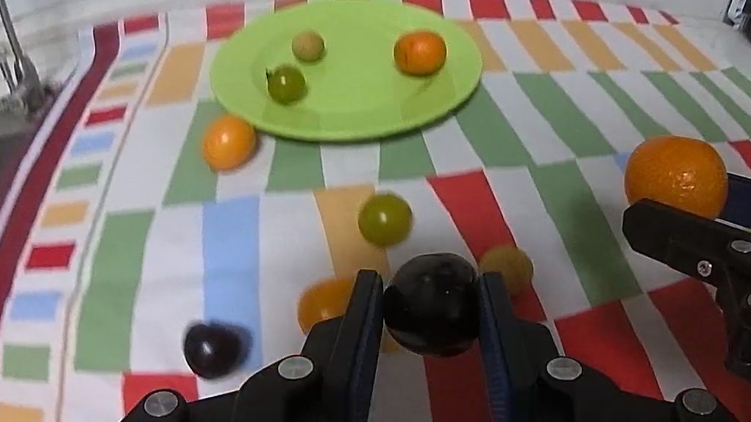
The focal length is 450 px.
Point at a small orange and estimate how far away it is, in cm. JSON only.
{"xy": [420, 51], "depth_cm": 33.6}
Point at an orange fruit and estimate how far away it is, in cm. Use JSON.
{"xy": [324, 304], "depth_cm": 18.3}
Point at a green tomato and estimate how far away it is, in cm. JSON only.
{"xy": [285, 84], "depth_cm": 30.7}
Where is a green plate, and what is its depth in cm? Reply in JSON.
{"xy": [361, 112], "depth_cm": 31.6}
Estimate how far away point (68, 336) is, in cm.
17.1
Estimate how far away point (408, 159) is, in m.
0.291
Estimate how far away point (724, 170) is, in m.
0.139
